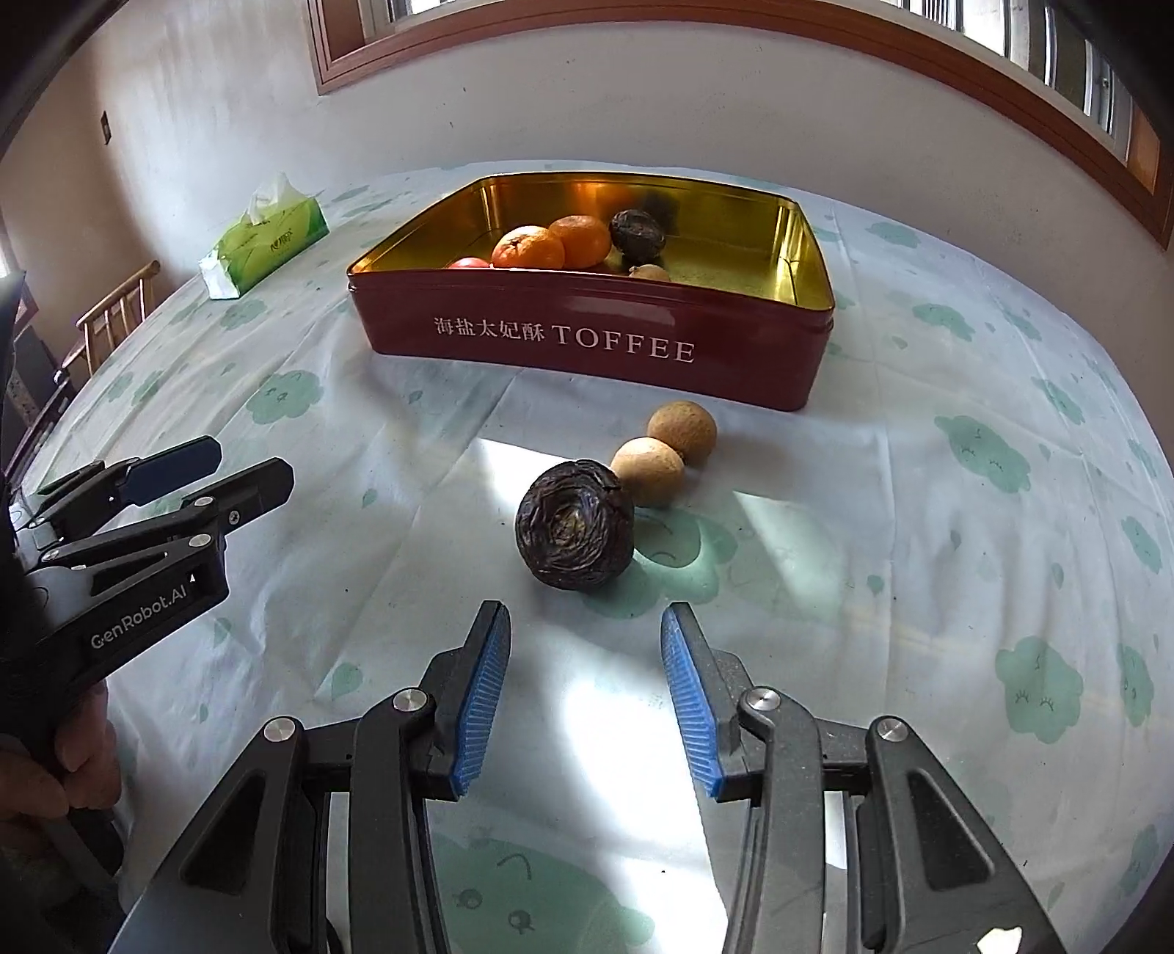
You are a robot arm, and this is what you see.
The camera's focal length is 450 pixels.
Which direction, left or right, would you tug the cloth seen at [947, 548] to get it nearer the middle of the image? Left.
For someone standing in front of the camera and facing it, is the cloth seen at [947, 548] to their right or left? Left.
